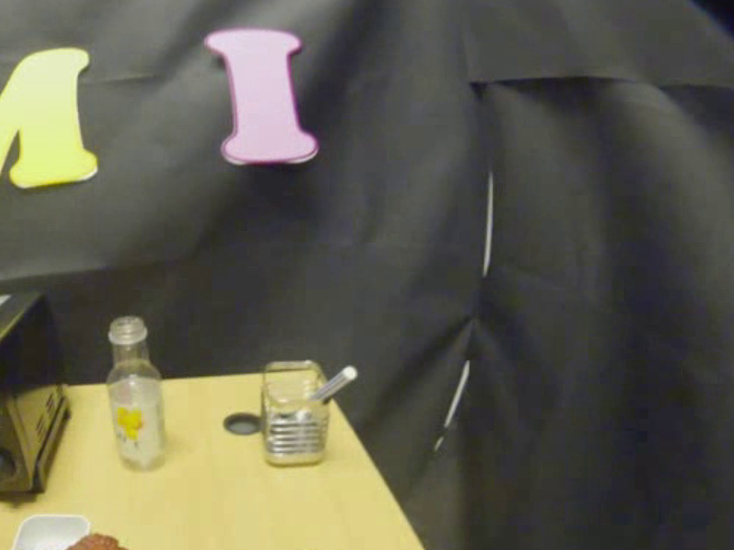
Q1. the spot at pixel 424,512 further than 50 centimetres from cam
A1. yep

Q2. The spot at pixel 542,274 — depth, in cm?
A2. 82.0 centimetres

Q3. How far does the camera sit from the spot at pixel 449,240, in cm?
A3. 93.9 centimetres

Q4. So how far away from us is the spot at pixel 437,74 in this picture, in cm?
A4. 88.3 centimetres

